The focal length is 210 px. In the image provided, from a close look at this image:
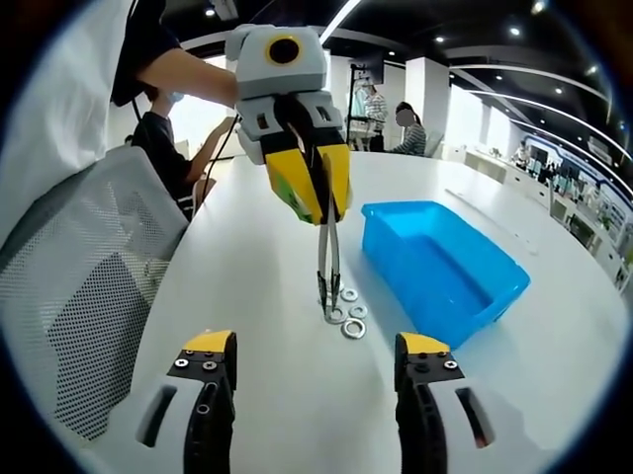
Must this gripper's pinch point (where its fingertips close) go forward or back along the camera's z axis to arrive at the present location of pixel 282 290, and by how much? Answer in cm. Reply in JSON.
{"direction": "forward", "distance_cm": 5.9}

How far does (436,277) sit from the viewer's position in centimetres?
19.5

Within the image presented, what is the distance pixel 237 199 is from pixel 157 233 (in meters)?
0.164

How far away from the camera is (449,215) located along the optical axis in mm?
224

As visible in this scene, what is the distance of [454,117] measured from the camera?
342.3 centimetres

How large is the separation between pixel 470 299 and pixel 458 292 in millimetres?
16

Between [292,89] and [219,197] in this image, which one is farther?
[219,197]

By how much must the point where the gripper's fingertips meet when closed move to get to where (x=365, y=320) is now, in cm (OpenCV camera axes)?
(3.4, 0.3, 3.3)

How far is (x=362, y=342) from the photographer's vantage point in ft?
0.463

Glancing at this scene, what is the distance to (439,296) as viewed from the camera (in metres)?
0.121

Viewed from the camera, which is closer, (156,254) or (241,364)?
(241,364)

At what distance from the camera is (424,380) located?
2.07 inches

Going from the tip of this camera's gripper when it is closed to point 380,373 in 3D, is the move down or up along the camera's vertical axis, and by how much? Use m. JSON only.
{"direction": "down", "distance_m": 0.030}

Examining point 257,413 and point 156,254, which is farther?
point 156,254

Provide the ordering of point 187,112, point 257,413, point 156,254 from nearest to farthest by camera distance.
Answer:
point 257,413 → point 156,254 → point 187,112

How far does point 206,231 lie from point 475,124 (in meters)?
6.028

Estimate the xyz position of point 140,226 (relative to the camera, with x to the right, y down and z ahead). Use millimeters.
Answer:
(-235, -19, 203)

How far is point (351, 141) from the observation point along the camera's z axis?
7.187ft

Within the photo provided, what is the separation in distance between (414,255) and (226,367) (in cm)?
14.2

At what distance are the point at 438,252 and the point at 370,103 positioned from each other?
246.4cm

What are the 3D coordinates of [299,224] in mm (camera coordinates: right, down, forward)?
(-26, -23, 285)

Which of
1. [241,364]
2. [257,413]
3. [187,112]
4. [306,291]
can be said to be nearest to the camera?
[257,413]

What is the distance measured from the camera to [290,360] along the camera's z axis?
12.8cm

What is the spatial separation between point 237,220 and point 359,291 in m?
0.206

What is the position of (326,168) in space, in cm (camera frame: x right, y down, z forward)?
(0.5, -4.0, 11.0)

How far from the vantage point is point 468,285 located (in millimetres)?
182

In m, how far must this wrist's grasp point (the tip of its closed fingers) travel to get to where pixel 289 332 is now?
0.036
